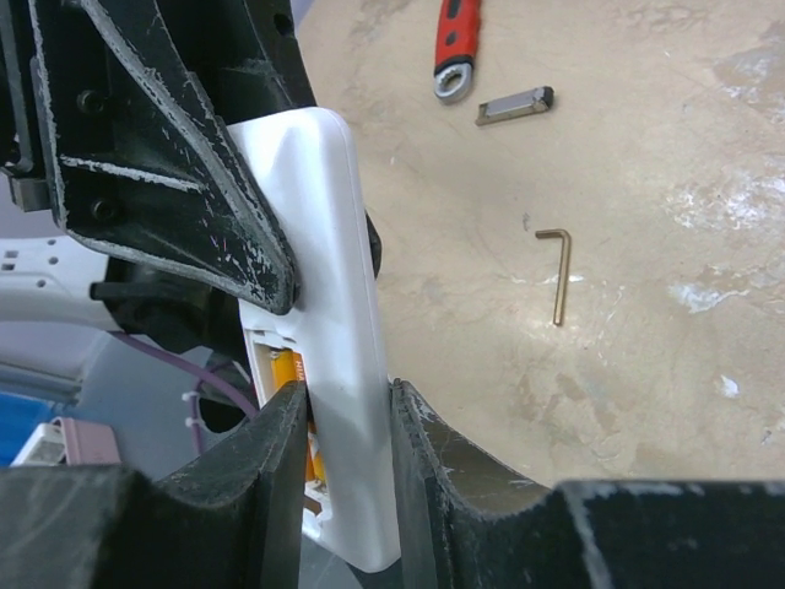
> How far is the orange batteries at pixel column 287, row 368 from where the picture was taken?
14.8 cm
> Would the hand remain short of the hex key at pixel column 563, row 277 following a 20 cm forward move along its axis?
No
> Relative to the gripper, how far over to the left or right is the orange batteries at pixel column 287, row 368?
Left 1.8 cm
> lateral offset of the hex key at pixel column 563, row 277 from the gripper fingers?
Right 12.4 cm
